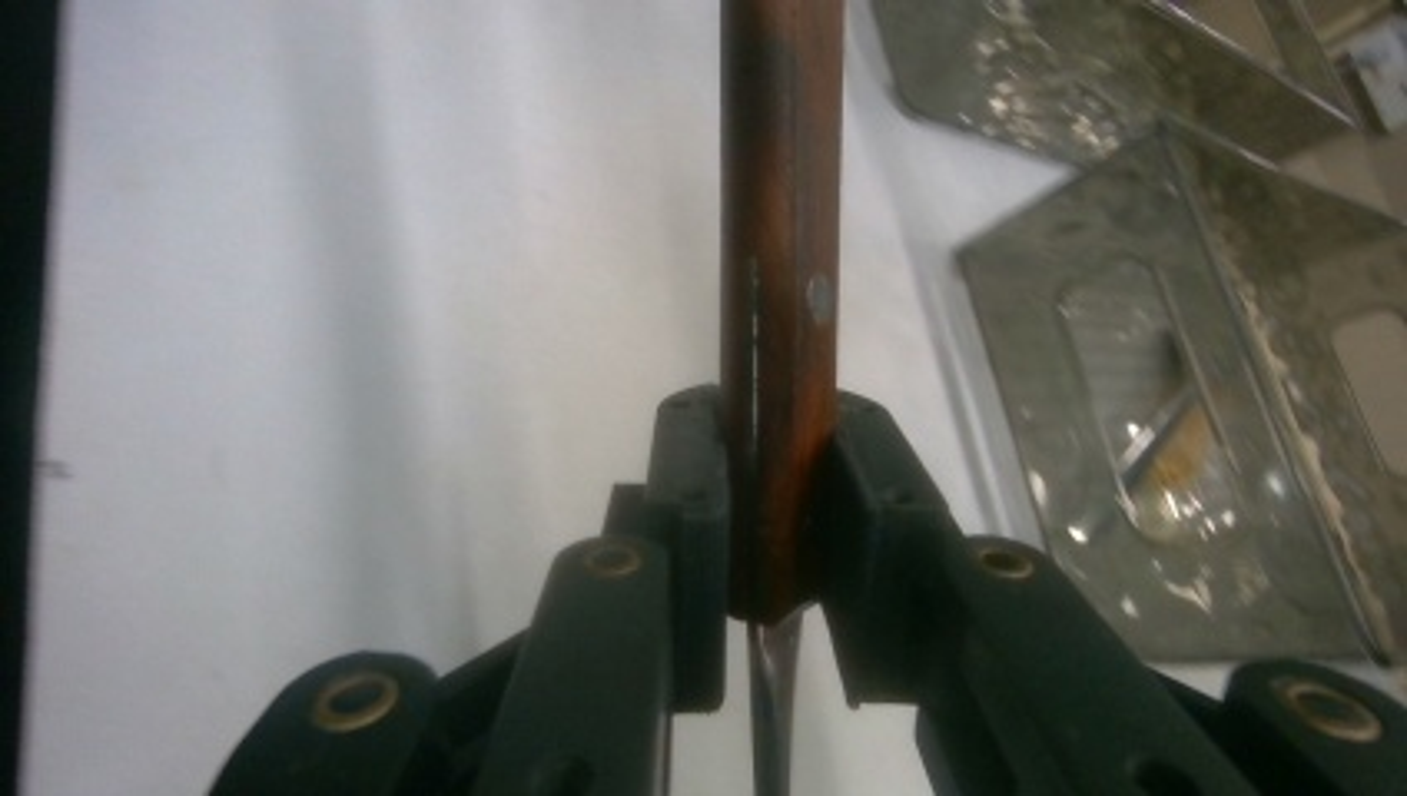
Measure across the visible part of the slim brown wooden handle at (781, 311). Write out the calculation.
Real size ~ 1.2 cm
Edge pixels: (725, 310), (834, 312)
Size in pixels = sqrt((834 - 725)**2 + (312 - 310)**2) = 109 px
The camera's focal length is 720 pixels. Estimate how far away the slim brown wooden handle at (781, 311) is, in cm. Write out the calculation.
Distance = focal length * real size / size in pixels = 720 * 1.2 / 109 = 7.9 cm
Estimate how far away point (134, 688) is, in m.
0.108
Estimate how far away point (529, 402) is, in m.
0.156
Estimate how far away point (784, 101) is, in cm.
7.7
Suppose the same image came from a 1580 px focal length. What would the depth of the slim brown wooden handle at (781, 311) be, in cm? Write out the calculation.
Distance = focal length * real size / size in pixels = 1580 * 1.2 / 109 = 17.4 cm
